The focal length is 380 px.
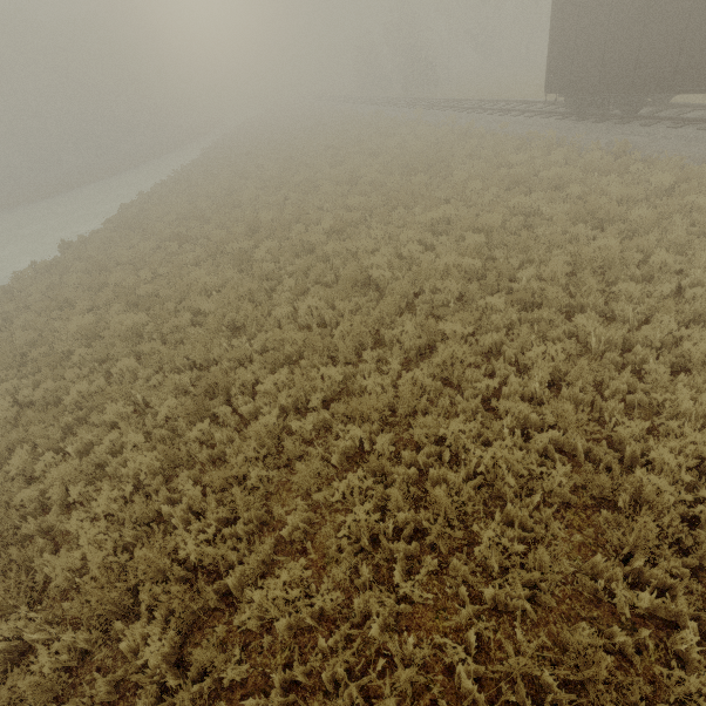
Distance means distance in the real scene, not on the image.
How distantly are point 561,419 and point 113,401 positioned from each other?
8214 mm

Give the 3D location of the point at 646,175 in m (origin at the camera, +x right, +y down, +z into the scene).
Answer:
(8.53, -5.17, 10.92)

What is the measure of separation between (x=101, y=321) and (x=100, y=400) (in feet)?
12.4

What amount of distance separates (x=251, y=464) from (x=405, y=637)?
3.40 metres

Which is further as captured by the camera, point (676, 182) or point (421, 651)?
point (676, 182)

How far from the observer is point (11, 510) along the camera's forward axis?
6141 mm

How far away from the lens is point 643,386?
566 centimetres

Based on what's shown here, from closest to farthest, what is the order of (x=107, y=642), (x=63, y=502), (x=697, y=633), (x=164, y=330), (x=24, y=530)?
1. (x=697, y=633)
2. (x=107, y=642)
3. (x=24, y=530)
4. (x=63, y=502)
5. (x=164, y=330)

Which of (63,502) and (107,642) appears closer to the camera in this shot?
(107,642)

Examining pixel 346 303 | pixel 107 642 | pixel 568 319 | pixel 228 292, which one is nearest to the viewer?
pixel 107 642

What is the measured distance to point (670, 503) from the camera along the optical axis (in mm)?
4166

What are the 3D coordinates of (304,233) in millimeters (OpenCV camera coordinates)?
(-1715, -4193, 13108)

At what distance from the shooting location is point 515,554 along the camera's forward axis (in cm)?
443

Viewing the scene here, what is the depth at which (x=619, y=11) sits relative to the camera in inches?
476

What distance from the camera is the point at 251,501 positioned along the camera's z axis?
5.35 meters

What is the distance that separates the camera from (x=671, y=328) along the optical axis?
618cm

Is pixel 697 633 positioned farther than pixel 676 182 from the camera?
No

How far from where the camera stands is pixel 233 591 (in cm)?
462

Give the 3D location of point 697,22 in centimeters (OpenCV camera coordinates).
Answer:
(961, -923, 1046)

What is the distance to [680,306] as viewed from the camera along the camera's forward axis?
636cm
